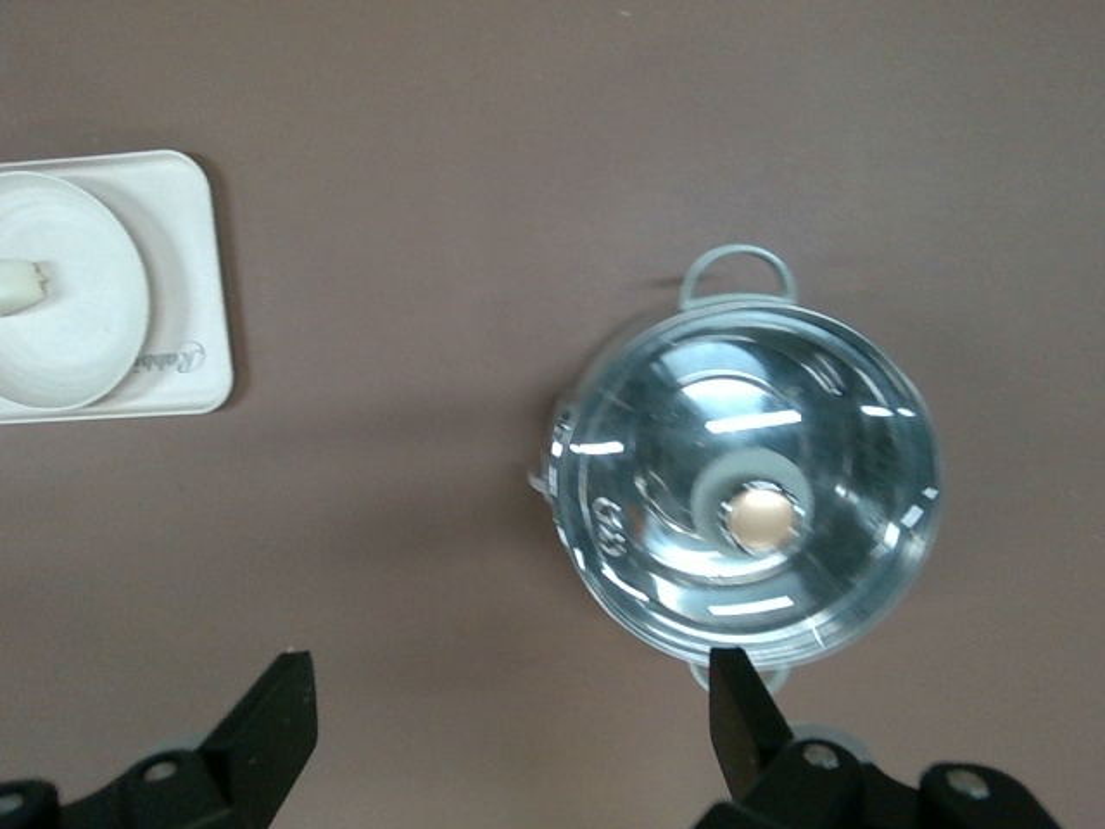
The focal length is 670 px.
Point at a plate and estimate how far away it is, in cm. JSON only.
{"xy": [76, 320], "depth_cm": 58.4}
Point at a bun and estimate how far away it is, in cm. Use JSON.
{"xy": [18, 287], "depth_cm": 58.3}
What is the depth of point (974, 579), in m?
0.55
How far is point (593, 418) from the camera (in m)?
0.44
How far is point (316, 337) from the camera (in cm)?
57.2
